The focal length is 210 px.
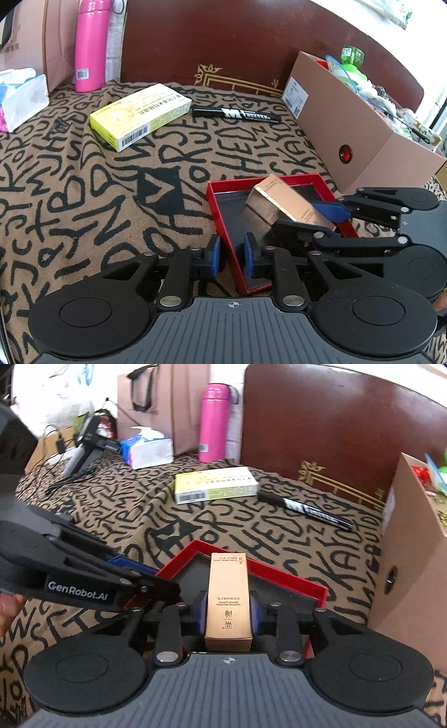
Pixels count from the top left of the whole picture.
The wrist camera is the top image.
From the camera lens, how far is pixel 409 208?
12.6 cm

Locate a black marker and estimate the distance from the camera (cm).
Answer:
[237, 114], 29.5 cm

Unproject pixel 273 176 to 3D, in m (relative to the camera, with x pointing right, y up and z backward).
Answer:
(0.039, 0.013, -0.193)

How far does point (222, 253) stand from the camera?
152 mm

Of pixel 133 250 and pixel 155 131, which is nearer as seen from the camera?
pixel 133 250

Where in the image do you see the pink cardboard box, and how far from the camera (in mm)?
(349,134), 243 mm

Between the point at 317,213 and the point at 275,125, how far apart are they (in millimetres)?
197

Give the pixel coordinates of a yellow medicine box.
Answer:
(139, 117)

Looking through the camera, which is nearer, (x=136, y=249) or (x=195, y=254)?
(x=195, y=254)

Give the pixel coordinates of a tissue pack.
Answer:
[22, 97]

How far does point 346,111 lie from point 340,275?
0.247 meters

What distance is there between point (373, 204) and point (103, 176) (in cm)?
23.5

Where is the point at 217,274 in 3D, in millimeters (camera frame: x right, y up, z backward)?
(-10, -61, -144)

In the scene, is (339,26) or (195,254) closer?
(195,254)

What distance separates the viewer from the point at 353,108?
0.229m

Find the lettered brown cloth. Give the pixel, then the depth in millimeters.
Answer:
[83,196], 159 millimeters

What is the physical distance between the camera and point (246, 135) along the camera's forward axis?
0.281m

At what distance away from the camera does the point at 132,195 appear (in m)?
0.169

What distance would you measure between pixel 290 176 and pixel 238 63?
28.4 centimetres

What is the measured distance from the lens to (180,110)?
0.256m

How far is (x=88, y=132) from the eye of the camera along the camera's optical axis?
194mm

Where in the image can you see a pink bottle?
(91, 44)

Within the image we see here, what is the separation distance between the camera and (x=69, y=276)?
11.1cm
